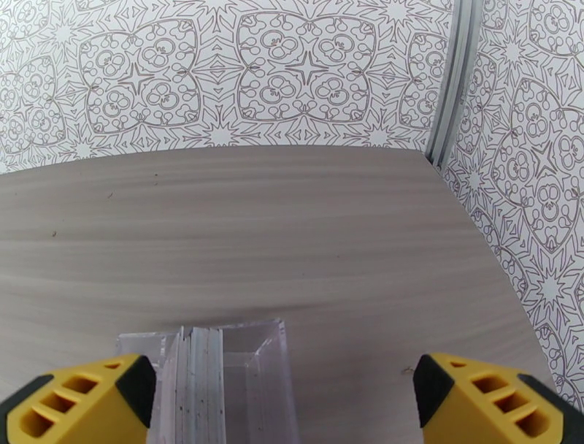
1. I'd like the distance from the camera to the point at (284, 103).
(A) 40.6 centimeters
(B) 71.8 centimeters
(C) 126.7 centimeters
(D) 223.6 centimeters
(A) 40.6 centimeters
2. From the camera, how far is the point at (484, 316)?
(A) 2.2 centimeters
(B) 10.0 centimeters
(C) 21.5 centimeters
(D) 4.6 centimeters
(C) 21.5 centimeters
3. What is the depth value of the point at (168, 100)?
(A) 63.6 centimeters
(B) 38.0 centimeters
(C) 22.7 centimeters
(B) 38.0 centimeters
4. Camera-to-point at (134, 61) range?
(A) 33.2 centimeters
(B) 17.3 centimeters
(A) 33.2 centimeters
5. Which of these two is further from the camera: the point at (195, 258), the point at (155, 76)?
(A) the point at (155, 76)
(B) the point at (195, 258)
(A) the point at (155, 76)
